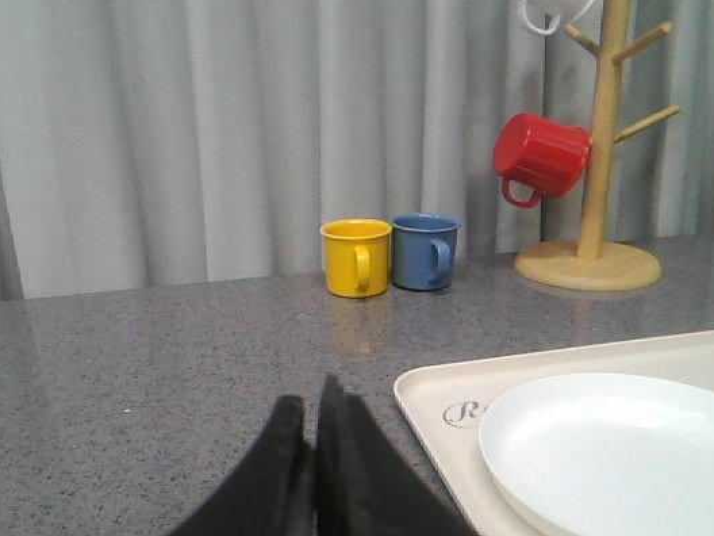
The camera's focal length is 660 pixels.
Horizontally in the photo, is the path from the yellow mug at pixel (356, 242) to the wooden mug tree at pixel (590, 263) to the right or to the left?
right
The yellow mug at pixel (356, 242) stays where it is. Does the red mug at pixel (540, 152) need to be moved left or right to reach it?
left
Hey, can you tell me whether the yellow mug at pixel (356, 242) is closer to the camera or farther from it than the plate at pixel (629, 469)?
farther
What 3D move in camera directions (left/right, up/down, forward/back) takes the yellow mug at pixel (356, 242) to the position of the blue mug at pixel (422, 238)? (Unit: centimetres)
right by 6.9, up by 0.5, forward by 1.6
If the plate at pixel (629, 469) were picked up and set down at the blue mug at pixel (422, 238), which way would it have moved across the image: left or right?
left
